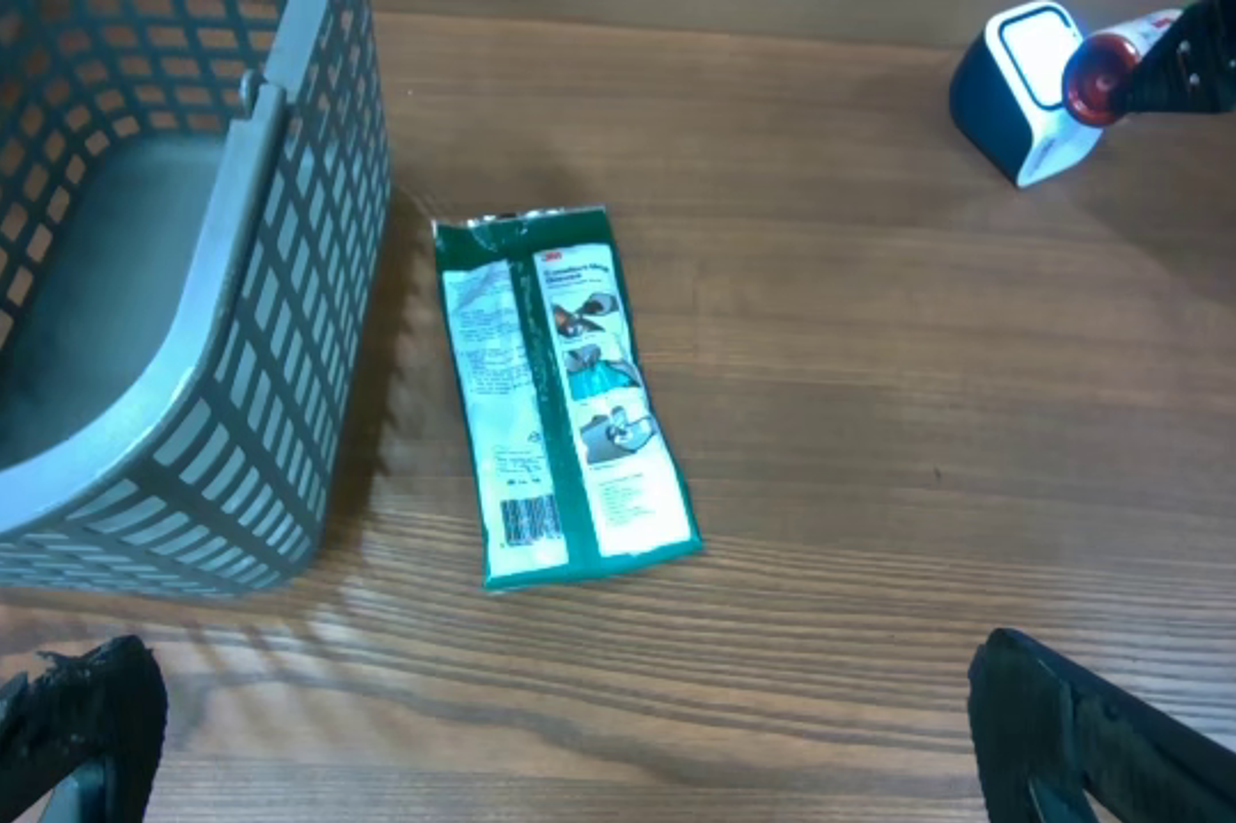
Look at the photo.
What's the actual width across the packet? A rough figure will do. 123 mm
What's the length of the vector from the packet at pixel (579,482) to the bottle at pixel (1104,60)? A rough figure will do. 483 mm
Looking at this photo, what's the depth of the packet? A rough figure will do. 484 mm
